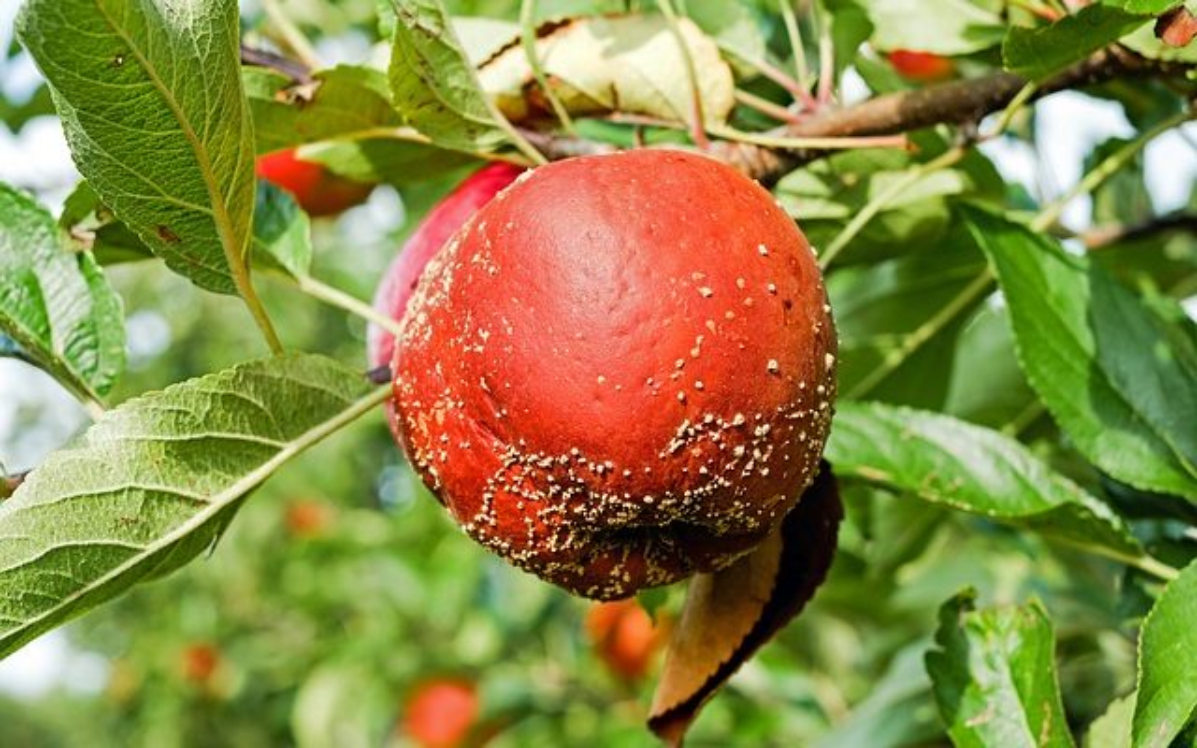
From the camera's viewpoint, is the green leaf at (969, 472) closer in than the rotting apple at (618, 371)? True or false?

False

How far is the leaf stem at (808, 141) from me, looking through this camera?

Roughly 0.368 m

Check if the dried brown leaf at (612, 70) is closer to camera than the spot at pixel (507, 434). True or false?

False

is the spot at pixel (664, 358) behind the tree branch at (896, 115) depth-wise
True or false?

False

